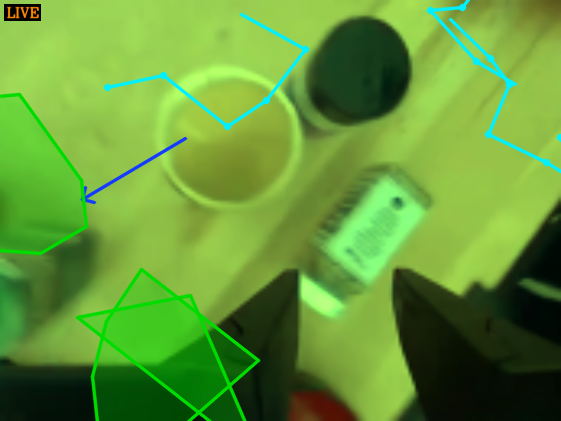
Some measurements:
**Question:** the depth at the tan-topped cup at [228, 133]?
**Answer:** 15.5 centimeters

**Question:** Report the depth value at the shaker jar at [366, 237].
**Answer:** 24.0 centimeters

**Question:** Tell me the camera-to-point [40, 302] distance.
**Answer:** 16.6 centimeters

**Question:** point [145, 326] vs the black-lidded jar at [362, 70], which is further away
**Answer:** point [145, 326]

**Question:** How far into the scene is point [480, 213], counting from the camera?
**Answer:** 30.0 centimeters

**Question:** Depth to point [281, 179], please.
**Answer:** 15.9 centimeters

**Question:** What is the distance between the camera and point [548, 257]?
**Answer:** 31.5 centimeters

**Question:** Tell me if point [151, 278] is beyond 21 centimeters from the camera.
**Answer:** yes

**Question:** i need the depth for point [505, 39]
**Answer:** 28.6 centimeters

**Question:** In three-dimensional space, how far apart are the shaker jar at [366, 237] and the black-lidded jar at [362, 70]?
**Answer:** 11.3 centimeters

